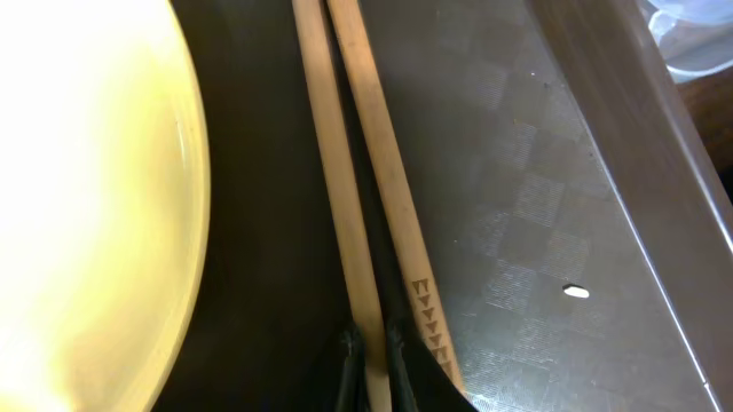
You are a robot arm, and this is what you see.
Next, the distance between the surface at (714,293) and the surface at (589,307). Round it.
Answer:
3 cm
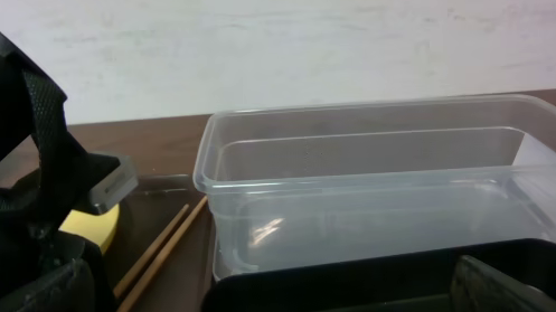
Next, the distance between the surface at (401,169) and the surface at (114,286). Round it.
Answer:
30 cm
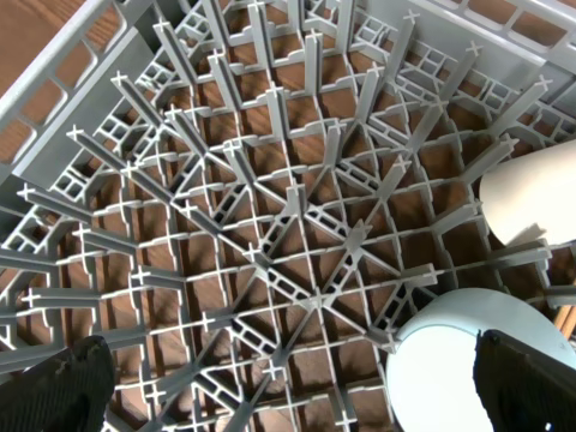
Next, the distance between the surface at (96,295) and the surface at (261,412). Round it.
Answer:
17 cm
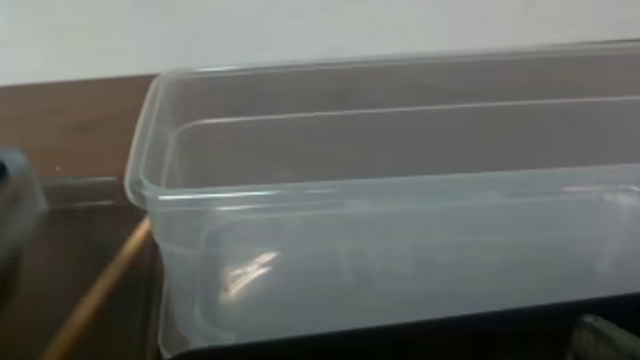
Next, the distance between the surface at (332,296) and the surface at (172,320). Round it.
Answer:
8 cm
